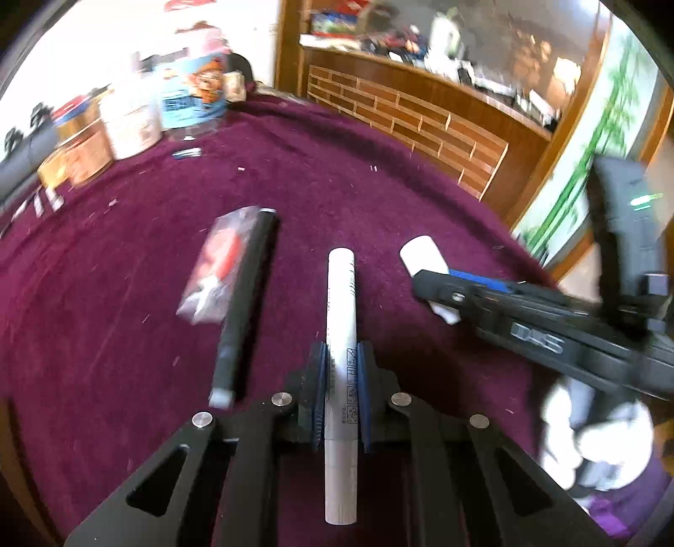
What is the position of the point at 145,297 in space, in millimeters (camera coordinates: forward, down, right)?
(152, 10, -141)

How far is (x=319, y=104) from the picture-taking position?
1005mm

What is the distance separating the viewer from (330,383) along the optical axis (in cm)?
10.9

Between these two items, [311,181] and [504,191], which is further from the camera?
[504,191]

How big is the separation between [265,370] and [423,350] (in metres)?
0.102

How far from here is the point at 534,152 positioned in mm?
518

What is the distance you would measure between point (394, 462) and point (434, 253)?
14.0cm

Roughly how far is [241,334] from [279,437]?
0.087 meters

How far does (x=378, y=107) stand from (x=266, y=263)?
2.930 ft

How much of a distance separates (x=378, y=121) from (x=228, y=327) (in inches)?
37.46

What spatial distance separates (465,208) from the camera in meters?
0.237

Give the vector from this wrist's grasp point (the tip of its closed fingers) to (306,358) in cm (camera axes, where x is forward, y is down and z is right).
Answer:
(1.8, 1.0, -1.8)

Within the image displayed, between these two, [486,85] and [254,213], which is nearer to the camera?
[254,213]

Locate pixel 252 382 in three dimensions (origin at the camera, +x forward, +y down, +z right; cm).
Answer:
(13.5, 5.7, -4.9)

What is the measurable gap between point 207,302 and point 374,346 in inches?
4.30

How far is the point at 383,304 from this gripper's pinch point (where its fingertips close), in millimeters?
60

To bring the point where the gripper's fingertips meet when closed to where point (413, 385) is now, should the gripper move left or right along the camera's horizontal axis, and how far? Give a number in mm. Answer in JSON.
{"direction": "right", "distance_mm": 47}

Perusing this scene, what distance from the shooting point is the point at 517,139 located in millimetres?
532

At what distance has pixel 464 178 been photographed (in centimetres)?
73.6

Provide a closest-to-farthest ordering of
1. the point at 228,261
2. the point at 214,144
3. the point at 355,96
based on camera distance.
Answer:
1. the point at 228,261
2. the point at 214,144
3. the point at 355,96

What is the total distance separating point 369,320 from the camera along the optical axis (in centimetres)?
16.9

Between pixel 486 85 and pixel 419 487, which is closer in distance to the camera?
pixel 419 487

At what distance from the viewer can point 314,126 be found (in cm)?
29.4

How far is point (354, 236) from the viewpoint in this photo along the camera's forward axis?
0.211m

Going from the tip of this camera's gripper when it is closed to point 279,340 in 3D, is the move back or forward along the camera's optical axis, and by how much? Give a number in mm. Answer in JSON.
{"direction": "forward", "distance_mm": 23}

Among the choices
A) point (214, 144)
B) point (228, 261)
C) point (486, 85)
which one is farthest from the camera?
point (486, 85)

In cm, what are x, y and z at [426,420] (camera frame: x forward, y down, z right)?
(6.2, 3.8, 2.5)
